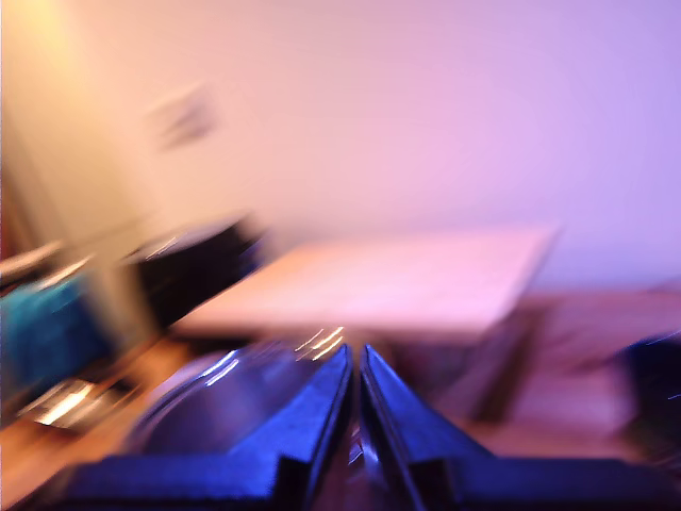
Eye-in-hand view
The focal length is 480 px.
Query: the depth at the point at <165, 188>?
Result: 1.038 meters, roughly.
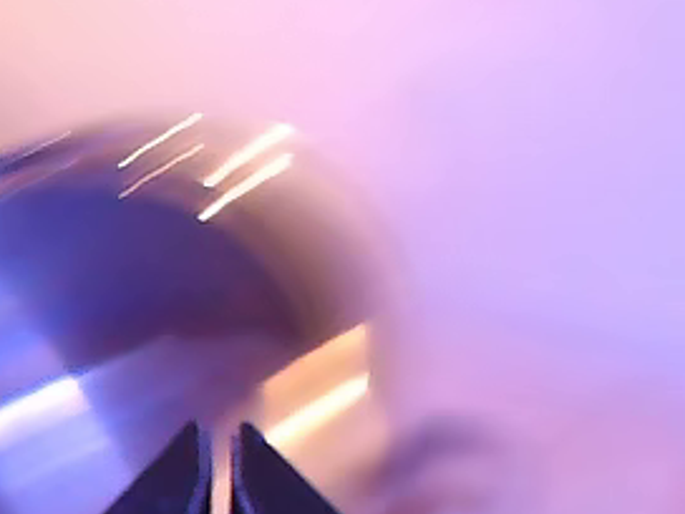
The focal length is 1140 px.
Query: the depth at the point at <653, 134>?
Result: 0.513 meters, roughly.
